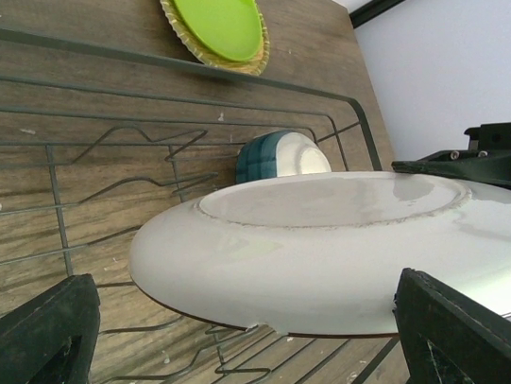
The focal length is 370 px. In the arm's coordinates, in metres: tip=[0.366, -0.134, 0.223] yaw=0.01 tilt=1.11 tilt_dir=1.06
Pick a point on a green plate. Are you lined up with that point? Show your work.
Green plate: pixel (214, 1)
Spot straight below the gripper: (163, 304)
Error right in the image ≈ 0.131 m
Error up in the image ≈ 0.366 m
Image right, in the arm's axes = (cos(yaw), sin(yaw)) = (cos(0.01), sin(0.01)) = (1.000, 0.010)
Image up, in the arm's axes = (-sin(yaw), cos(yaw)) = (-0.010, 1.000)
Move = error right × image right + error up × image up = 0.131 × (1.000, 0.010) + 0.366 × (-0.010, 1.000) = (0.127, 0.367) m
Goal = tip + move = (0.366, -0.134) + (0.127, 0.367) = (0.493, 0.233) m
Distance to move = √(0.127² + 0.367²) = 0.388 m
Lined up (within 0.02 m)? 0.388 ≥ 0.02, so no
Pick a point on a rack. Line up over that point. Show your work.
Rack: pixel (86, 152)
Spot straight below the gripper: (163, 304)
Error right in the image ≈ 0.024 m, ignoring height (the point only appears left of the landing spot because of the viewpoint)
Error up in the image ≈ 0.126 m
Image right, in the arm's axes = (cos(yaw), sin(yaw)) = (cos(0.01), sin(0.01)) = (1.000, 0.010)
Image up, in the arm's axes = (-sin(yaw), cos(yaw)) = (-0.010, 1.000)
Move = error right × image right + error up × image up = 0.024 × (1.000, 0.010) + 0.126 × (-0.010, 1.000) = (0.023, 0.126) m
Goal = tip + move = (0.366, -0.134) + (0.023, 0.126) = (0.389, -0.008) m
Distance to move = √(0.023² + 0.126²) = 0.128 m
Lined up before moving (within 0.02 m)? 0.128 ≥ 0.02, so no
